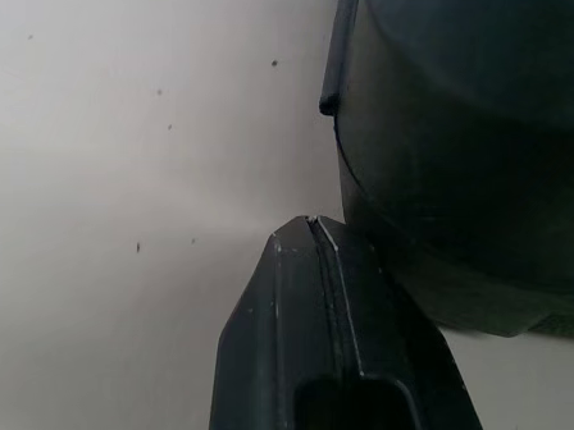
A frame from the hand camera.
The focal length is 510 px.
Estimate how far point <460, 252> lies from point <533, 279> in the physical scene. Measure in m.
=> 0.010 m
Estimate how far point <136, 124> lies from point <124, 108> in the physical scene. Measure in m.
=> 0.006 m
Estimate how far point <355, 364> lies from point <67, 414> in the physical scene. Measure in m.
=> 0.067 m
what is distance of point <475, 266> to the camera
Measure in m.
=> 0.068 m
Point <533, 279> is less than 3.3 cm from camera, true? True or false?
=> false
